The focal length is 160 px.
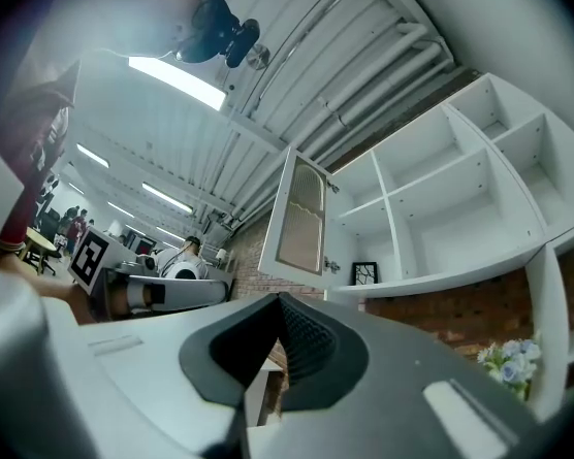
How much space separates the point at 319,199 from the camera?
2.418ft

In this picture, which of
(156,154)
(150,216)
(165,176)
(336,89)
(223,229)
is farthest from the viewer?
(150,216)

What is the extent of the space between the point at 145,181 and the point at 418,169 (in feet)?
14.732

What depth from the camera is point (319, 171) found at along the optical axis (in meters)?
0.827

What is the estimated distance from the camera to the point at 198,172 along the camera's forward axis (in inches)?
98.39

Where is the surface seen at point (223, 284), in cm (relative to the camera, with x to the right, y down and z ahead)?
(-6.6, 5.8, 15.3)

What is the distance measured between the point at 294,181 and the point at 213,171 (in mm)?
2329

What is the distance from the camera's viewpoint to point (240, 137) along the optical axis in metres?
1.802

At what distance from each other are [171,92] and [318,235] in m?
2.367

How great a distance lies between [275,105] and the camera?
1390 millimetres

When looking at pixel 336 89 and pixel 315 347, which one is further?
pixel 336 89

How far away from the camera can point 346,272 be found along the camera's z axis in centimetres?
68.2

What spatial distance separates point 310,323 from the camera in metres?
0.077

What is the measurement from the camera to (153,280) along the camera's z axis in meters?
0.121

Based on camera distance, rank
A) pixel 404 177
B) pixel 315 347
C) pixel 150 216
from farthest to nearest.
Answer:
pixel 150 216, pixel 404 177, pixel 315 347

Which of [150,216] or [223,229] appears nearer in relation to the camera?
[223,229]

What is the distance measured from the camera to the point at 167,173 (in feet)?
8.527

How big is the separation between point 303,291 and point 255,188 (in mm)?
1467

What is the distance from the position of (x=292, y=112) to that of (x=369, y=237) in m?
1.517

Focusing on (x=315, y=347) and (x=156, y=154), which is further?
(x=156, y=154)

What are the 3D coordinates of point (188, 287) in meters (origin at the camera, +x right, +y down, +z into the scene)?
(-0.096, 0.058, 0.134)

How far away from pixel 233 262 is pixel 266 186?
5.545ft

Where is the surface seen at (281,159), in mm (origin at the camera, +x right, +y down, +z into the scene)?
(-58, -751, 1568)
